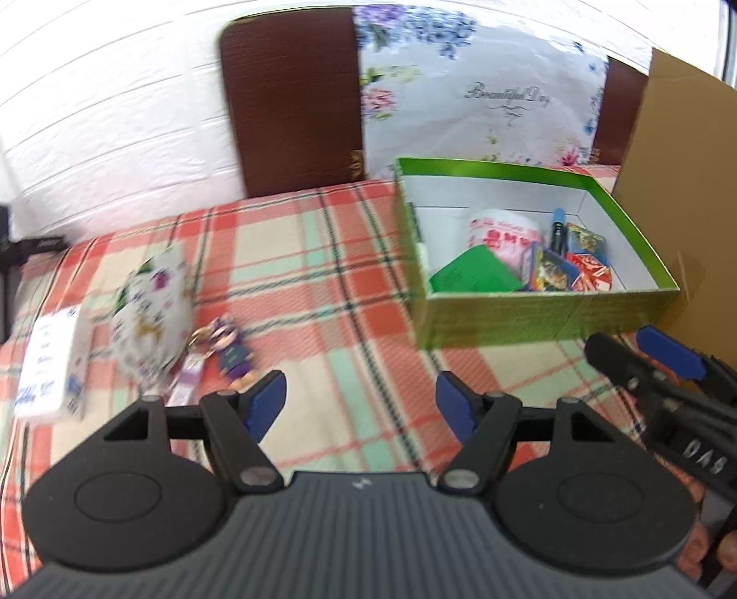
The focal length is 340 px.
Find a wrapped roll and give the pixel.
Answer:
(501, 227)

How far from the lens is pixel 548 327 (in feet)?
0.844

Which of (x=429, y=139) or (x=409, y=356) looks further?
(x=429, y=139)

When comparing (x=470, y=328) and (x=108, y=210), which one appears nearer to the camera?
(x=470, y=328)

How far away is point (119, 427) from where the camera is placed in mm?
70

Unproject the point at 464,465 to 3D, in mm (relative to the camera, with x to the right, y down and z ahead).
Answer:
(22, 35, 64)

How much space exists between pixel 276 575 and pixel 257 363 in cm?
23.8

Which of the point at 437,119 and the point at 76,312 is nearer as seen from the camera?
the point at 76,312

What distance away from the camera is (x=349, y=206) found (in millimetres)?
415

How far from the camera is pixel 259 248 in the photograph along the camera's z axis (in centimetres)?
36.2

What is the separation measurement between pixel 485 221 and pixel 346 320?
179mm

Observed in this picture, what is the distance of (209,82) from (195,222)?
0.184 metres

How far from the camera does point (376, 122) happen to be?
0.411 meters

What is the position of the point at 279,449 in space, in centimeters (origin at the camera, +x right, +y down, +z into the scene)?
(-5.5, 10.5, 21.8)

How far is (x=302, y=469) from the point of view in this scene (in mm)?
207

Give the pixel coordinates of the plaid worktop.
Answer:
(295, 276)

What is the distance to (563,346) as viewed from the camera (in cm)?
27.0

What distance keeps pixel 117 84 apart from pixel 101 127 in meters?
0.063

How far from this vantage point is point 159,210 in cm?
42.6
